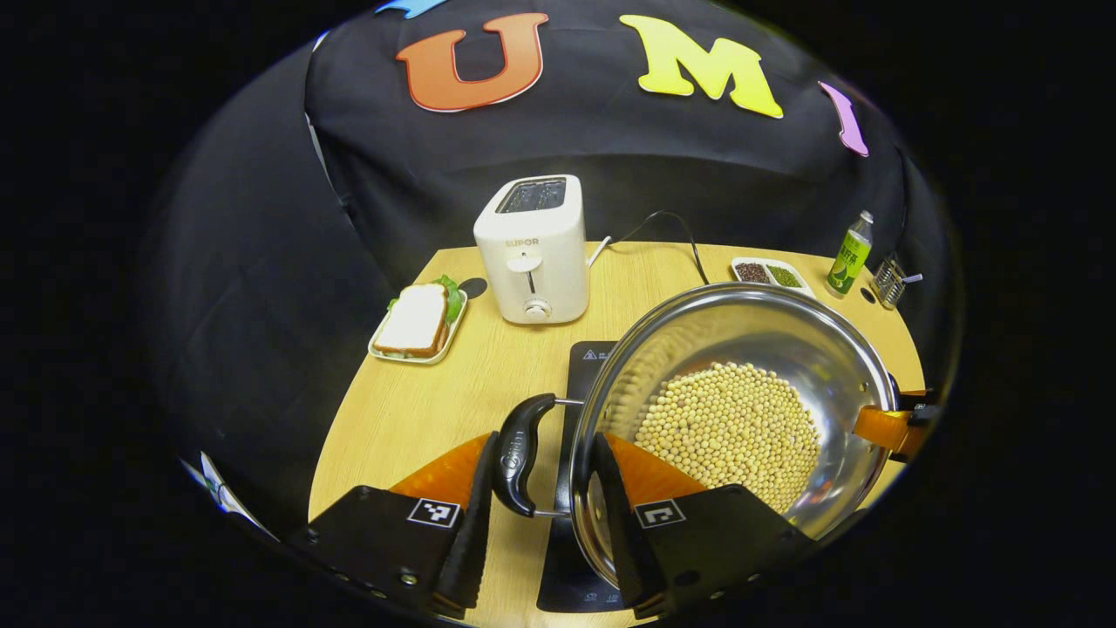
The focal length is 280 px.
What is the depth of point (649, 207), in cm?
48.8
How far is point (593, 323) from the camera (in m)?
0.358
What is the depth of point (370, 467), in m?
0.218
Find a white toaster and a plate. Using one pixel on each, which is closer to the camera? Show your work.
White toaster: at (528, 228), depth ~ 25.4 cm
Plate: at (377, 354), depth ~ 31.6 cm
Comparison: 25.4 < 31.6
Answer: white toaster
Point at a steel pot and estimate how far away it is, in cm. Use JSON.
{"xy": [734, 321], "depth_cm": 18.6}
